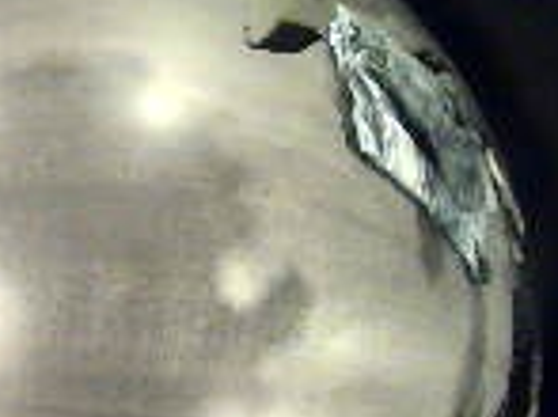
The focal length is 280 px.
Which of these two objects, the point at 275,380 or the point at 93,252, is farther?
the point at 275,380

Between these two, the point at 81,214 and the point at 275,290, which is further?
the point at 275,290

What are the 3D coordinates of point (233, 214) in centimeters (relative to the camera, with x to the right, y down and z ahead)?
(-2.6, 0.3, 18.6)

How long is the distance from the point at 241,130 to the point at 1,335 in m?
0.196

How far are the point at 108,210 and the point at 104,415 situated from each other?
12.0cm

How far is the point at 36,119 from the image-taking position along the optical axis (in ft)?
0.459

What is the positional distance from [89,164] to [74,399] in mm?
139

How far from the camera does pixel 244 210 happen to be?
191 millimetres

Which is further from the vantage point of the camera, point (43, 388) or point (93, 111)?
point (93, 111)

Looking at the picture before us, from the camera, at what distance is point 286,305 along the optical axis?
0.637 ft

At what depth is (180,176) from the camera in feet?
0.572

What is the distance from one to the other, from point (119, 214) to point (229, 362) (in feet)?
0.351

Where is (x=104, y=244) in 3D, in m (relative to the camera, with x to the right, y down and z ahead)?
(-0.088, 0.015, 0.139)

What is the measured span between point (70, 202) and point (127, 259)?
0.149 ft

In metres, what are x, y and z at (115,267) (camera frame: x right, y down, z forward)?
(-0.082, 0.028, 0.139)

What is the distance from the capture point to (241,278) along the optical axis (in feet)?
0.587

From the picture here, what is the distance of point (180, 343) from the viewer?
149 mm

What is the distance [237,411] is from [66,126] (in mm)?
201

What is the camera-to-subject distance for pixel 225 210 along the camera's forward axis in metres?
0.184

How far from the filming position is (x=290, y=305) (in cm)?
19.6

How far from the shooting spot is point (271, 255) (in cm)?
19.5
